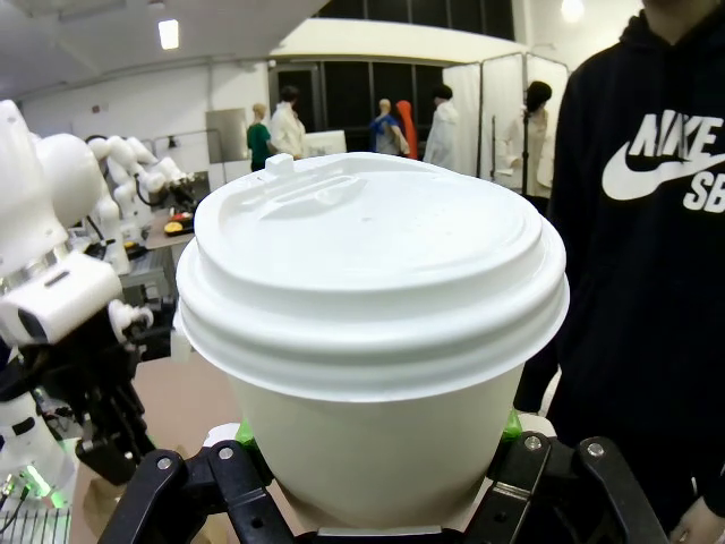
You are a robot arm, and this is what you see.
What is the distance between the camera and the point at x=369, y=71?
The camera is 243.0in from the point at x=369, y=71.
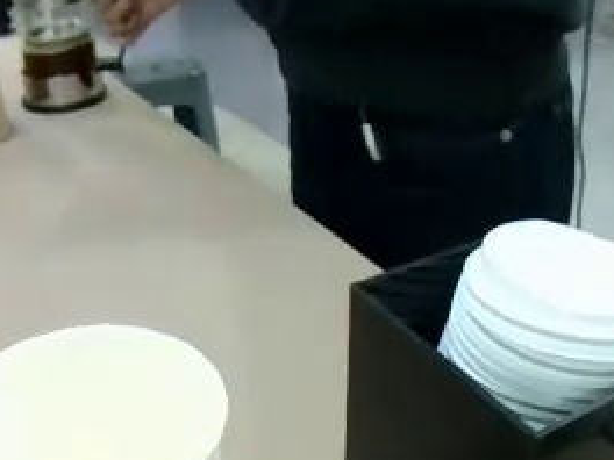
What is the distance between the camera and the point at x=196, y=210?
The camera is 27.6in from the point at x=196, y=210.
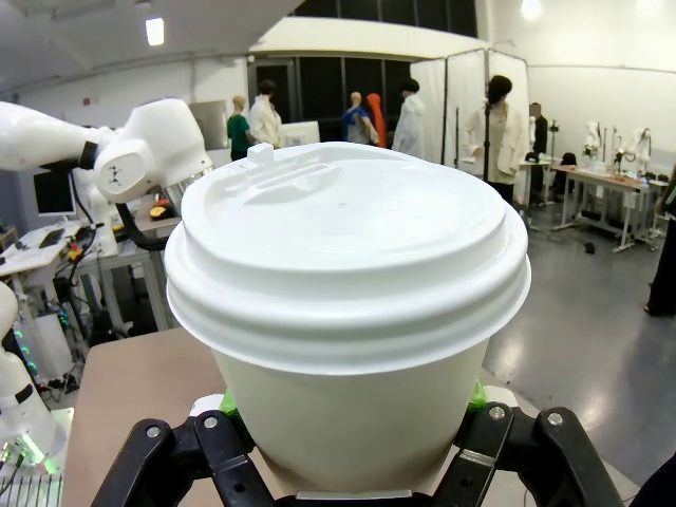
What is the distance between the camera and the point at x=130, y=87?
The camera is 199.5in from the point at x=130, y=87.
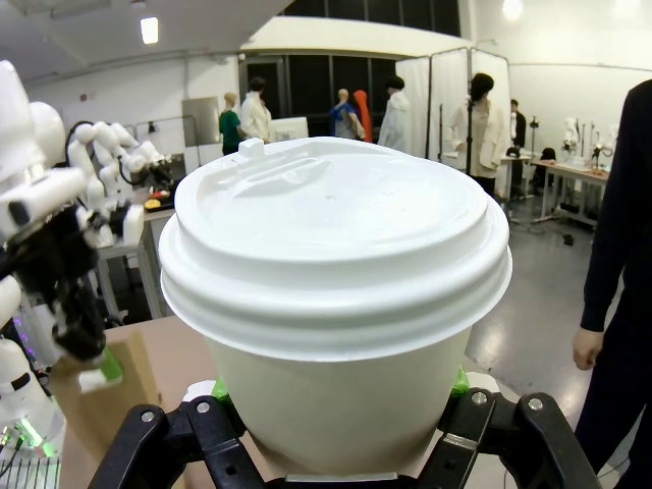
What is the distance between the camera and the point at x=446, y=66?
The camera is 170.9in from the point at x=446, y=66.
